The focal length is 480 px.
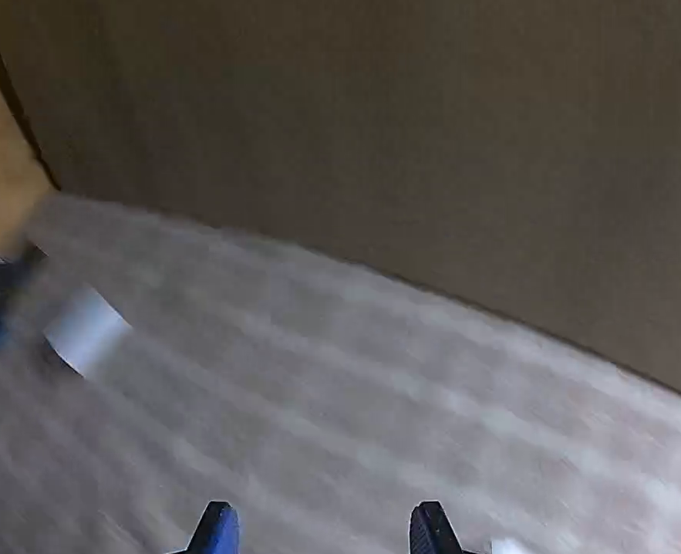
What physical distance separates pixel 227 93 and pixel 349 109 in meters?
0.072

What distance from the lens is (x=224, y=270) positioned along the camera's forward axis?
0.291 metres

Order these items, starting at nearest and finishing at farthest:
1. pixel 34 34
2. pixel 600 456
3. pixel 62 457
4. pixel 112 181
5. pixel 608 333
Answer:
pixel 600 456 → pixel 608 333 → pixel 62 457 → pixel 34 34 → pixel 112 181

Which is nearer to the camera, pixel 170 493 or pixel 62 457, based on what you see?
pixel 170 493

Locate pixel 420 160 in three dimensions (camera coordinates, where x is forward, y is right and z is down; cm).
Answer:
(21.1, 3.6, -5.3)

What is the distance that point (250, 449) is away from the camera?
8.55 inches

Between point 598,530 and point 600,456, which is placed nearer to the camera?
point 598,530

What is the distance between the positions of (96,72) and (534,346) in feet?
1.037

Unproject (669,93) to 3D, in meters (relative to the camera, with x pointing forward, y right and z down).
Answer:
(0.130, 0.113, -0.072)

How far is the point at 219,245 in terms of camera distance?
30.5 cm

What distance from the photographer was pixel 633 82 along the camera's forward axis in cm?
13.6

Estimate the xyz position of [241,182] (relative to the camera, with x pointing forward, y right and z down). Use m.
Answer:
(0.282, -0.059, -0.059)

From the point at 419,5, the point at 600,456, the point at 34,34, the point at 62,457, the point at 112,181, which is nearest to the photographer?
the point at 419,5

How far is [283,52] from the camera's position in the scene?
0.678 feet

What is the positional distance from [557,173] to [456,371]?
10.5cm

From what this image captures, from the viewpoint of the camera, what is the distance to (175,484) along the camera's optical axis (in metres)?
0.212

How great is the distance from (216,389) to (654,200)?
0.226m

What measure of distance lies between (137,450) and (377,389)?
13.2 centimetres

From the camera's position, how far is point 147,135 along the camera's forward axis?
294 mm

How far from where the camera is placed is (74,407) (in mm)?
253

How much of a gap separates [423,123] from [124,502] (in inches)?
9.21

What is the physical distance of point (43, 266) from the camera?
34.5 cm

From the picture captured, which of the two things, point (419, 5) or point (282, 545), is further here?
point (282, 545)
